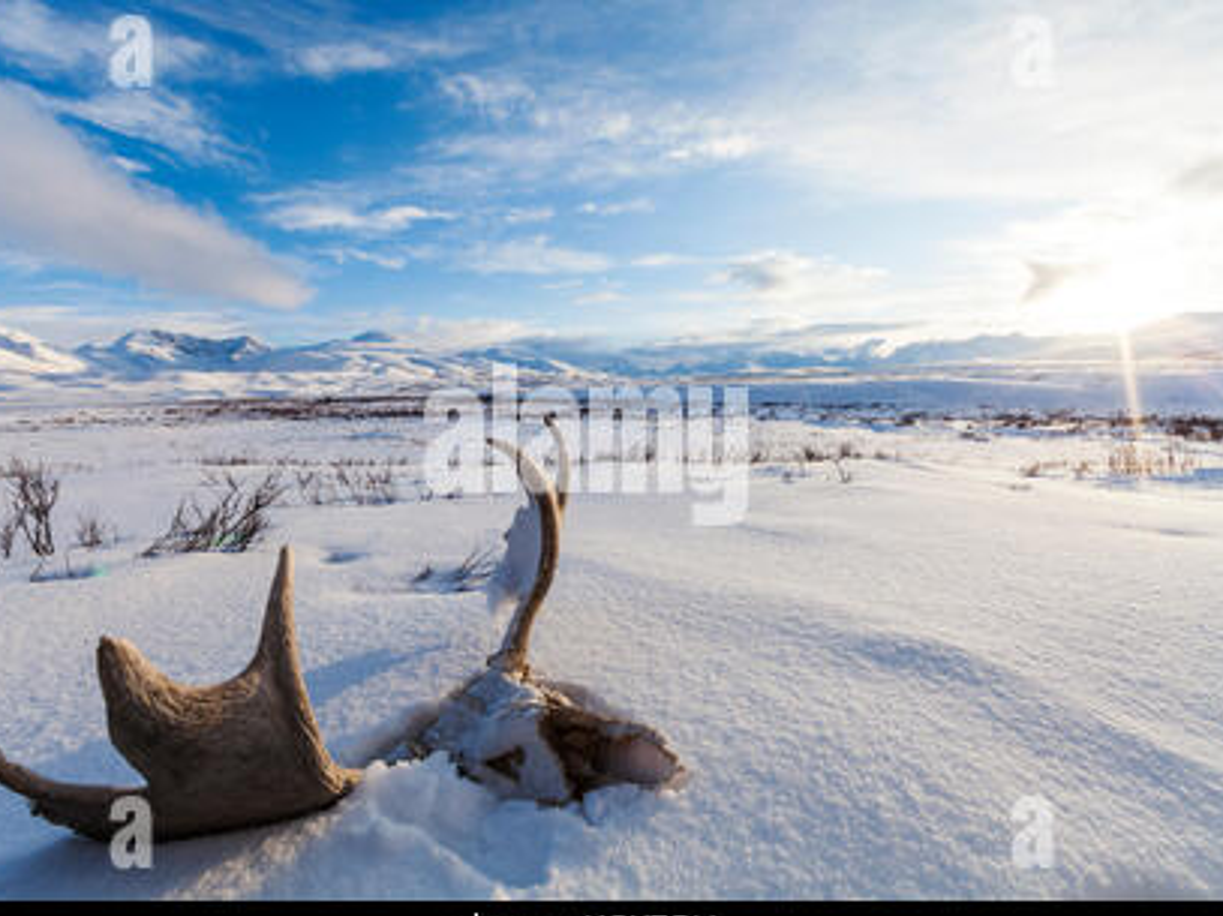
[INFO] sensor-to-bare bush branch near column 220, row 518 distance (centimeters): 235
